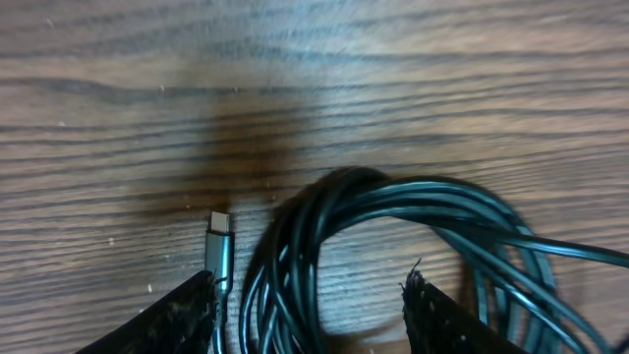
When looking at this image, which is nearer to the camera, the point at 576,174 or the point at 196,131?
the point at 196,131

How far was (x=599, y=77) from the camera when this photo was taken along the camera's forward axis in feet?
0.43

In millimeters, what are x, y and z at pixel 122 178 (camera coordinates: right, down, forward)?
(-68, 0, 112)

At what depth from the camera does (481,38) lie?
120 millimetres

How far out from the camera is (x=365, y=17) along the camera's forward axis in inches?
4.44

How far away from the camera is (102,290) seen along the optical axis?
4.71 inches

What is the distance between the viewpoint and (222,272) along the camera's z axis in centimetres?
12.0

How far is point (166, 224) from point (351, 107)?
0.08m

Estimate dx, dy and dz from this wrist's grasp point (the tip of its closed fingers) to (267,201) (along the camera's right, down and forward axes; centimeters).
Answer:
(-1.7, -2.5, 2.6)

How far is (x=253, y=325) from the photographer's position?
0.13 m

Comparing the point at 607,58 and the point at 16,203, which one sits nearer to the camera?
the point at 16,203

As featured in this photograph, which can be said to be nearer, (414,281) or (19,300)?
(414,281)

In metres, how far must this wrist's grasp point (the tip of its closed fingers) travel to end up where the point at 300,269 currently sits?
0.02

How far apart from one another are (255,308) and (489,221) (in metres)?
0.10

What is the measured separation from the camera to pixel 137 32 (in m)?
0.10

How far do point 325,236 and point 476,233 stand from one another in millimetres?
54

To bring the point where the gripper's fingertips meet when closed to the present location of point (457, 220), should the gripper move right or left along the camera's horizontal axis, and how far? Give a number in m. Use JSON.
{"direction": "right", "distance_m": 0.052}

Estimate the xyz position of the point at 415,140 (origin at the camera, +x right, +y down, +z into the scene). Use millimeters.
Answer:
(39, -15, 125)

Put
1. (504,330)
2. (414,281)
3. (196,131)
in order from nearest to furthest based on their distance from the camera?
(414,281), (196,131), (504,330)

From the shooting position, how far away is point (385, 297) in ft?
0.45

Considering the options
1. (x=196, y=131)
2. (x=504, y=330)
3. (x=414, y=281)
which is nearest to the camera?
(x=414, y=281)

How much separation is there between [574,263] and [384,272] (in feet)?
0.31

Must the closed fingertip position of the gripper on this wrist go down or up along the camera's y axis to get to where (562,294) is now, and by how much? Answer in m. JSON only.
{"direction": "down", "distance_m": 0.022}

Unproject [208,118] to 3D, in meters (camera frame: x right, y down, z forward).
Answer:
(-0.038, -0.021, 0.112)

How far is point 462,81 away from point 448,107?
0.01 meters

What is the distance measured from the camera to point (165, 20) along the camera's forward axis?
104 mm

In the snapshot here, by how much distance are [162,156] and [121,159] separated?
0.01 meters
